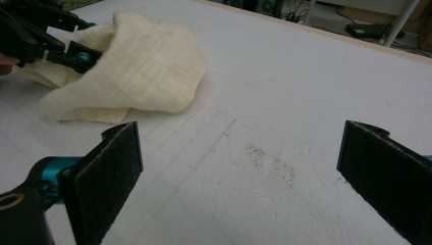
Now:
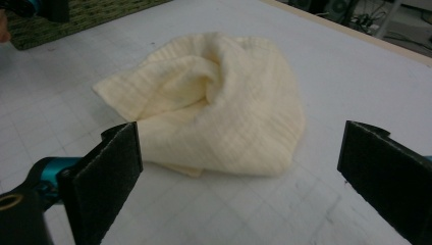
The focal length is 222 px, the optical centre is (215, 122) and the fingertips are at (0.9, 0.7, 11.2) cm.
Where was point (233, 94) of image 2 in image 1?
[126, 39]
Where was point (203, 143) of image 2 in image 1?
[107, 79]
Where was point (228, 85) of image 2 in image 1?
[120, 33]
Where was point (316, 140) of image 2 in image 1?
[219, 87]
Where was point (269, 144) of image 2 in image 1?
[172, 83]
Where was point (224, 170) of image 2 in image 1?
[137, 107]
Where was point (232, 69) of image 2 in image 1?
[123, 23]
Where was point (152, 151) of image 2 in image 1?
[68, 96]
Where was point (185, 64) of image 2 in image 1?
[96, 31]
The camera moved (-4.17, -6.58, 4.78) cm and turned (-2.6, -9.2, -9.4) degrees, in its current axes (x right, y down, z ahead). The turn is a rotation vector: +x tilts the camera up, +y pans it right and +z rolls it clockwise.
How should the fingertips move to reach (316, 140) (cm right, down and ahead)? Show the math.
Same point in image 1: (219, 87)
Lens distortion: small
Without the rotation = (219, 87) rotated by (2.6, 9.2, 9.4) degrees = (262, 80)
Disparity in y = 80 − 140 = -60 px
Pixels from centre = 80 − 122 = -42 px
Depth = (focal length × move down − pixels from centre × move ahead) / disparity = (222 × (-6.58) − (-42) × 4.78) / (-60) = (-1460.76 − (-200.76)) / (-60) = -1260 / (-60) = 21.0 cm
Right of the camera = (x − centre x) × depth / focal length = (316 − 215) × 21.0 / 222 = 9.6 cm
Down from the camera = (y − centre y) × depth / focal length = (140 − 122) × 21.0 / 222 = 1.7 cm
From the fingertips = (right, down, depth) − fingertips = (9.6, 1.7, 21.0) − (0.9, 0.7, 11.2) = (8.7, 1.0, 9.8) cm
Would closing now pinch that exact spot? no
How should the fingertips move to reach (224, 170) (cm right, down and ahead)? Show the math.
Same point in image 1: (137, 107)
Lens distortion: small
Without the rotation = (137, 107) rotated by (2.6, 9.2, 9.4) degrees = (179, 88)
Disparity in y = 88 − 170 = -82 px
Pixels from centre = 88 − 122 = -34 px
Depth = (focal length × move down − pixels from centre × move ahead) / disparity = (222 × (-6.58) − (-34) × 4.78) / (-82) = (-1460.76 − (-162.52)) / (-82) = -1298.24 / (-82) = 15.8 cm
Right of the camera = (x − centre x) × depth / focal length = (224 − 215) × 15.8 / 222 = 0.6 cm
Down from the camera = (y − centre y) × depth / focal length = (170 − 122) × 15.8 / 222 = 3.4 cm
From the fingertips = (right, down, depth) − fingertips = (0.6, 3.4, 15.8) − (0.9, 0.7, 11.2) = (-0.3, 2.7, 4.6) cm
Would closing now pinch that exact spot? no
